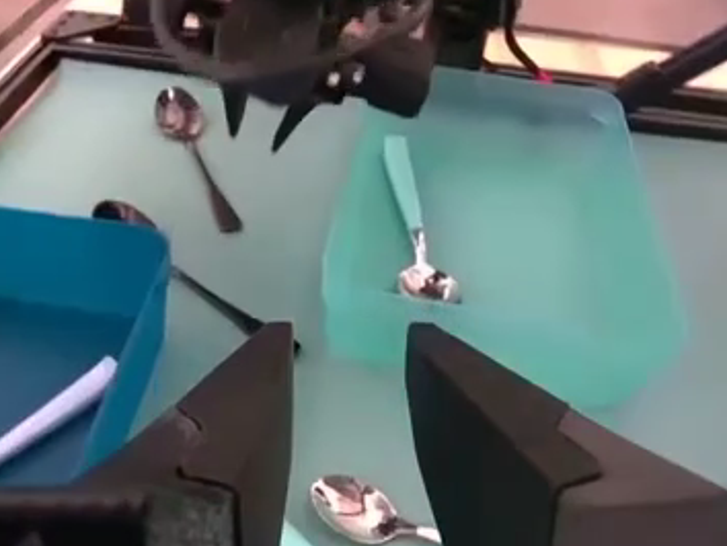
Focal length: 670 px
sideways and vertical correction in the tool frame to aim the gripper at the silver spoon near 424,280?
right 0.072 m, down 0.114 m
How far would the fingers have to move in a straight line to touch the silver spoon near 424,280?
0.315 m
